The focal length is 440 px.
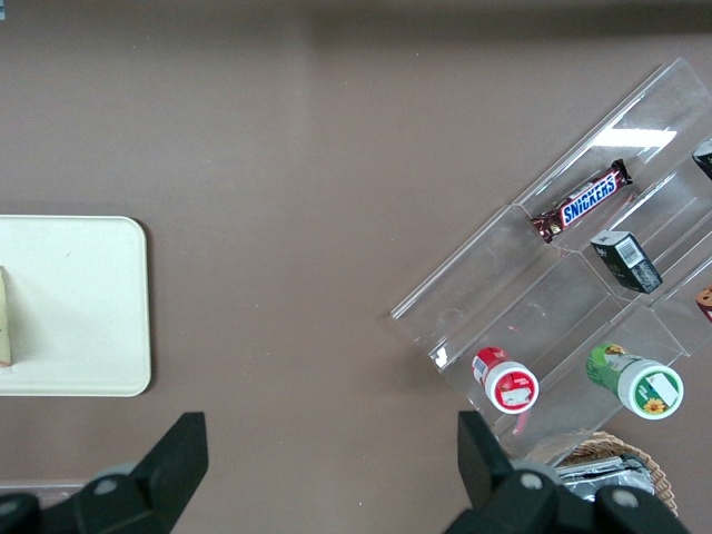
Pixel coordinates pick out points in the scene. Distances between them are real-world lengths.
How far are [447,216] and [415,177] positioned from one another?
0.070m

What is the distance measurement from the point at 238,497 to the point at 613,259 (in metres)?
0.596

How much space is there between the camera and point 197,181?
1.978 ft

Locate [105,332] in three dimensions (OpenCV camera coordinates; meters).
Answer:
(-0.360, 0.096, 0.621)

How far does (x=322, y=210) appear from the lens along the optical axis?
0.607 metres

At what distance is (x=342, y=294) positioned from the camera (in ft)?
2.025

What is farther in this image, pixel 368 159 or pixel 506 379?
pixel 368 159

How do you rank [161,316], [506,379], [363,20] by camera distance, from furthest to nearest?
[161,316] > [363,20] > [506,379]

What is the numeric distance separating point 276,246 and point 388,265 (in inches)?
6.21

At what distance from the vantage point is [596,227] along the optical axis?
58.4 centimetres

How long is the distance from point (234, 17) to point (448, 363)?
54.5cm

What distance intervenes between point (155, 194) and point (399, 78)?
1.202 ft

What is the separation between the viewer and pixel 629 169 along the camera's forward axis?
58.4 cm

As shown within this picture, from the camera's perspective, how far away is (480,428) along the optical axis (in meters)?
0.125

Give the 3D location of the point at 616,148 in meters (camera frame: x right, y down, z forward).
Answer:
(0.340, -0.154, 0.595)

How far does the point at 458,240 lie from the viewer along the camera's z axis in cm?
61.0

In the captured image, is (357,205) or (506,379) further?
(357,205)

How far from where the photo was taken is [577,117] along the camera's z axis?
59.7 cm

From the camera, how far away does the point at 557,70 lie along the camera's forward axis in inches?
23.29

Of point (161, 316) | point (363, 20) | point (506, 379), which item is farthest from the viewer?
point (161, 316)

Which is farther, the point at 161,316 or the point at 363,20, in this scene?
the point at 161,316

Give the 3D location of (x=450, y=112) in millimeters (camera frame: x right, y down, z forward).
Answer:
(118, -204, 596)

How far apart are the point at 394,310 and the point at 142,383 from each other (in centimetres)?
37.0
